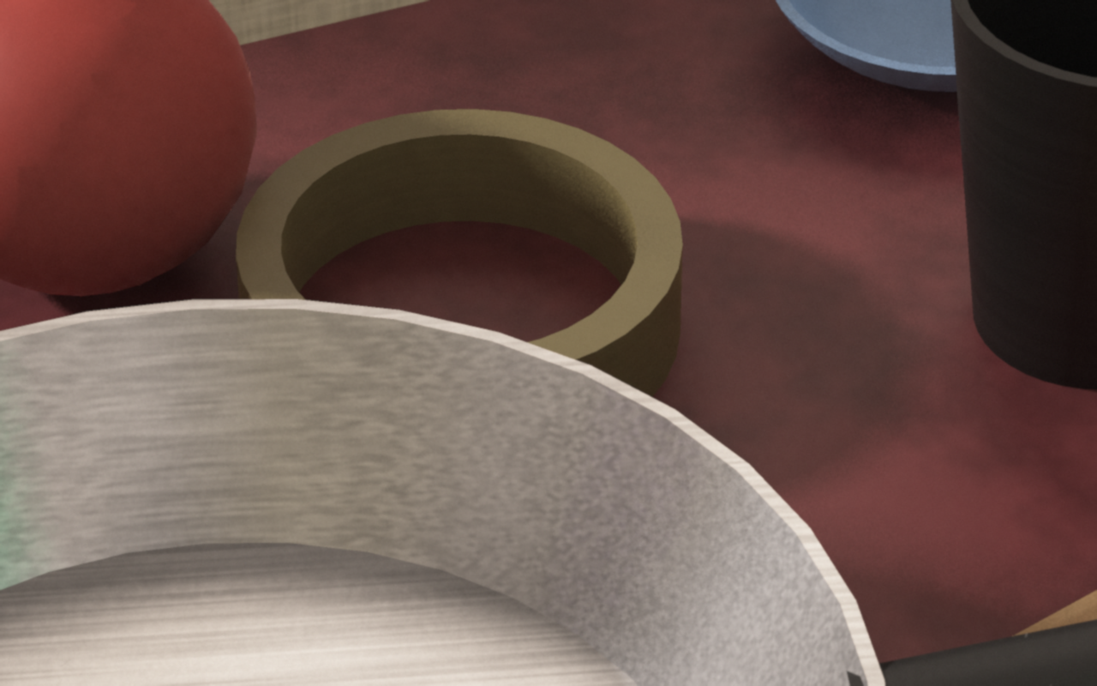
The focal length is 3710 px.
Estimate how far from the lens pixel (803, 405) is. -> around 78.5 centimetres
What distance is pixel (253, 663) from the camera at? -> around 71.8 centimetres
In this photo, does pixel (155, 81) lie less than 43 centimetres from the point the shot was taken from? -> no
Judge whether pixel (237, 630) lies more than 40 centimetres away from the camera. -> yes
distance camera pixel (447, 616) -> around 72.8 centimetres
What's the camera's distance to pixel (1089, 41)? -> around 79.6 centimetres
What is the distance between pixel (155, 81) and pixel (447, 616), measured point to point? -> around 13.2 centimetres
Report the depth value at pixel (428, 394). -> around 73.5 centimetres
